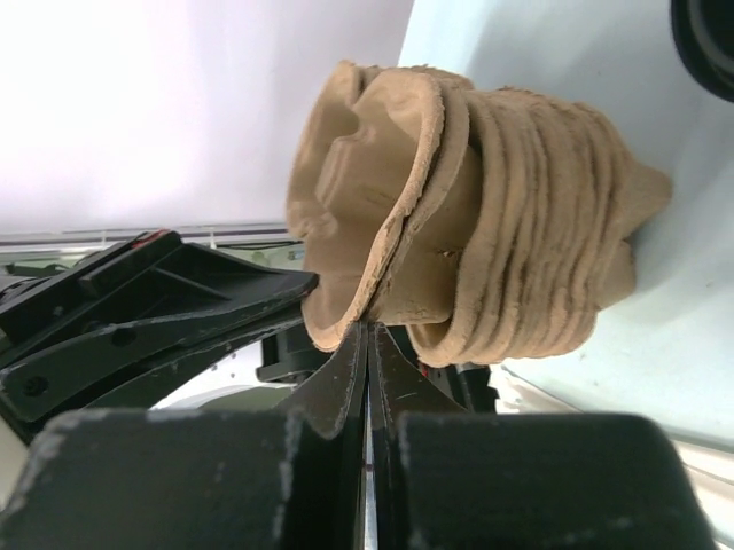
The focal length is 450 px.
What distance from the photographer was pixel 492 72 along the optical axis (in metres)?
0.30

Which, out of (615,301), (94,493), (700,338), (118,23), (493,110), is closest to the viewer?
(94,493)

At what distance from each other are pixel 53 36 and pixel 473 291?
1.647ft

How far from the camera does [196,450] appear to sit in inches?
1.26

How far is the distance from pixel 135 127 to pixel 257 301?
468 millimetres

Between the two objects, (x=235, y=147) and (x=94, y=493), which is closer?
(x=94, y=493)

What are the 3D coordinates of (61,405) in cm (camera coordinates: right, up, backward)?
(-11.4, -4.7, -16.3)

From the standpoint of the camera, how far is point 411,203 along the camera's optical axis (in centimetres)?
12.8

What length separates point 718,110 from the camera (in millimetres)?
158

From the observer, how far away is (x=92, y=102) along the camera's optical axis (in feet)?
1.63

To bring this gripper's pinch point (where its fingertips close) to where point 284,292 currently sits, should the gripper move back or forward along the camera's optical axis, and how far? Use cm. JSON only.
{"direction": "forward", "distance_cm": 3.5}

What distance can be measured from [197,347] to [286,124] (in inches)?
17.74

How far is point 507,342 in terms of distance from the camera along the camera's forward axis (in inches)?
6.53

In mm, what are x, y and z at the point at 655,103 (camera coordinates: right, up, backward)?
(116, 71, -182)

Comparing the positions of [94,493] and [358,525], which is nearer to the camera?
[94,493]

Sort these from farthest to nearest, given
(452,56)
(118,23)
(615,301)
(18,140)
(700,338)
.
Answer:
(18,140)
(118,23)
(452,56)
(615,301)
(700,338)

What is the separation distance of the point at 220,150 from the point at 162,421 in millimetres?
613

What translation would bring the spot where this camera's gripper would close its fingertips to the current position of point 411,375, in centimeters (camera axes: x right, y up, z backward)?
(1.0, -0.4, 5.3)

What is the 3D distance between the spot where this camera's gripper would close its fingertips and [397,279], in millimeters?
19

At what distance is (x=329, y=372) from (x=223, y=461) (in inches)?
2.67

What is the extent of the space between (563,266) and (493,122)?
0.190 feet

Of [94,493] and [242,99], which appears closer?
[94,493]

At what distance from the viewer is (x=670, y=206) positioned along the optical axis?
0.585ft

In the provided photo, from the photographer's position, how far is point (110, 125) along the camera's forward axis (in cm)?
52.8

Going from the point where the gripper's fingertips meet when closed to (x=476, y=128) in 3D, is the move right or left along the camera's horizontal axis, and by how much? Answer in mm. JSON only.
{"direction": "right", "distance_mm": 34}

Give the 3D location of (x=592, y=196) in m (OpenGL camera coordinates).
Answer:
(0.074, 0.027, -0.150)

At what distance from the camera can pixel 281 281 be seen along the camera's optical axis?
19.3cm
